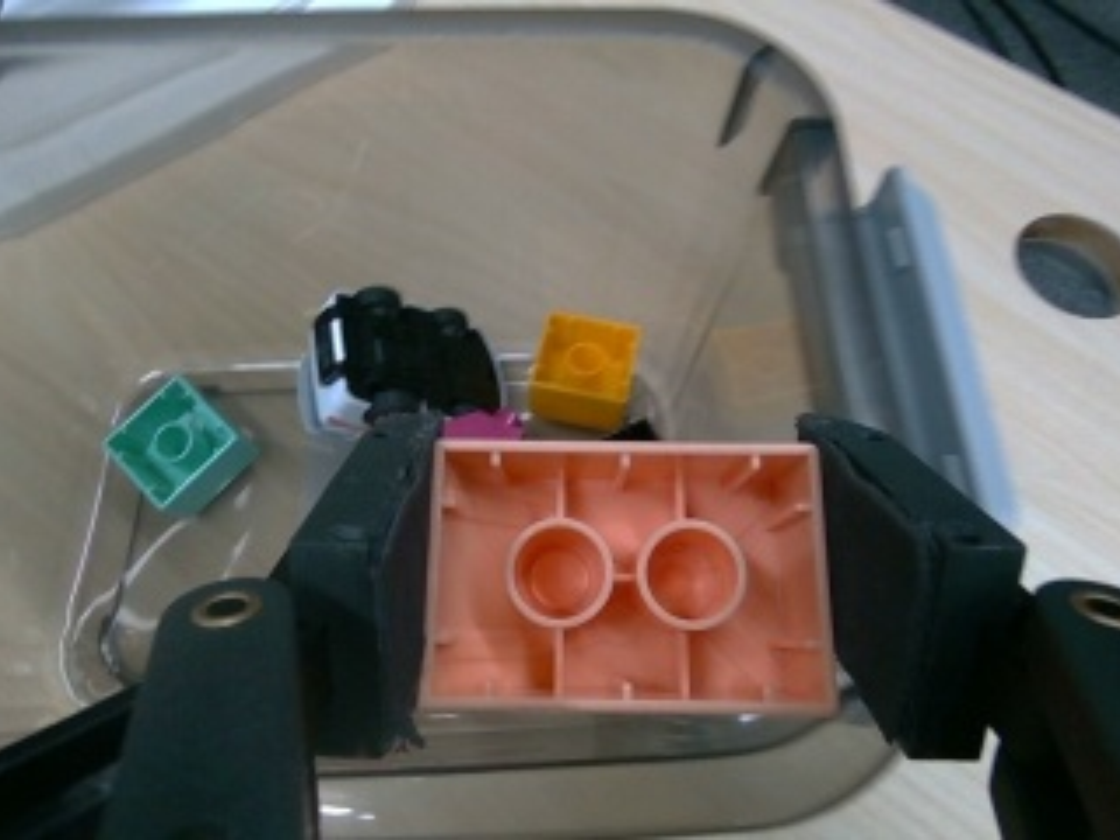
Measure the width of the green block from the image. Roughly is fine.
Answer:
35 millimetres.
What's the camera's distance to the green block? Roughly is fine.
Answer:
245 millimetres.
